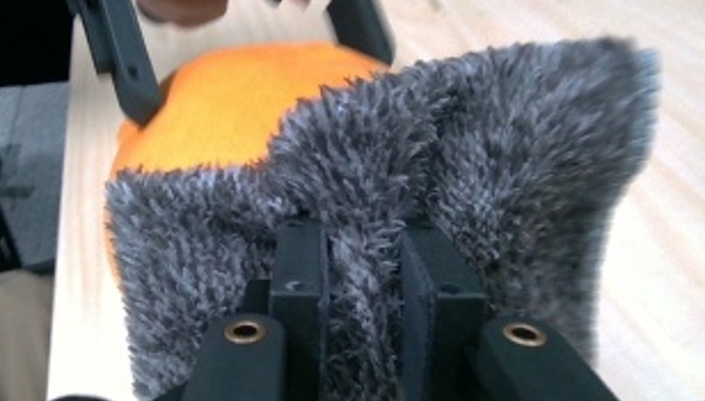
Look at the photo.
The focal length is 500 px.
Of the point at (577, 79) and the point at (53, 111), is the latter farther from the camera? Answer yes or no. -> Yes.
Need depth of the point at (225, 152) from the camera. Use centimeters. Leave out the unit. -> 11.3
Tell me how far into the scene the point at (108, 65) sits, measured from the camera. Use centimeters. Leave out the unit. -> 15.0
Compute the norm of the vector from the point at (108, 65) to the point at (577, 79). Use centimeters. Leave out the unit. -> 13.1
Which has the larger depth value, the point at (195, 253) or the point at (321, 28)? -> point at (321, 28)
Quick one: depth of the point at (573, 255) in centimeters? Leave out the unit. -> 10.6
